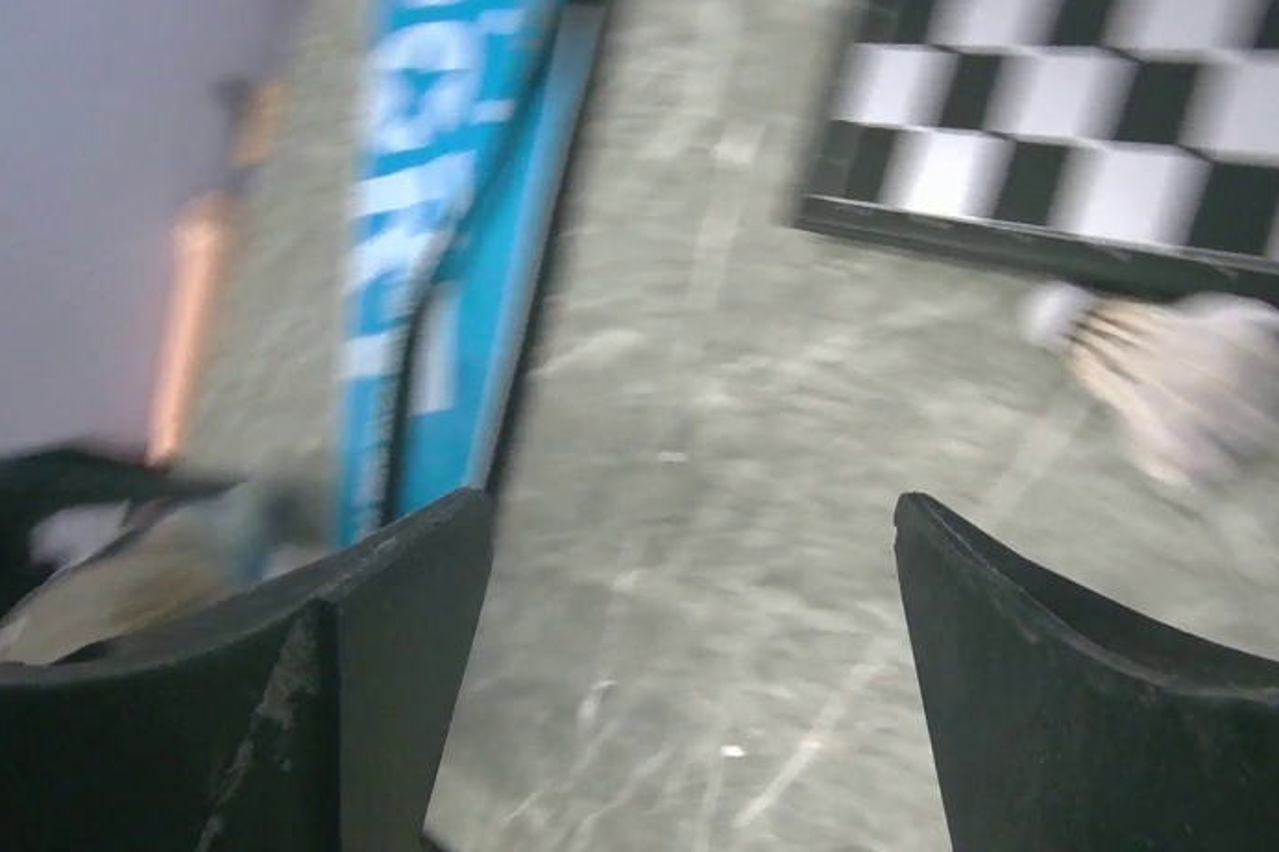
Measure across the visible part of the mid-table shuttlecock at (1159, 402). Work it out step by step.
True span ≈ 5.8 cm
Endpoints: (1155, 476), (1166, 306)
Span in the image = √((1166 − 1155)² + (476 − 306)²) = 170 px
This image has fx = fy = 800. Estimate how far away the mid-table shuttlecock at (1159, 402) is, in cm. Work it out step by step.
Depth = focal length × true span / span in the image = 800 × 5.8 / 170 = 27.3 cm
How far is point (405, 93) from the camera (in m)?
0.564
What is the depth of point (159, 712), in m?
0.062
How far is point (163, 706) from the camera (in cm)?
6.2
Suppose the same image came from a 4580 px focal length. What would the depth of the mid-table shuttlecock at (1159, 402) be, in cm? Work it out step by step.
Depth = focal length × true span / span in the image = 4580 × 5.8 / 170 = 156.3 cm
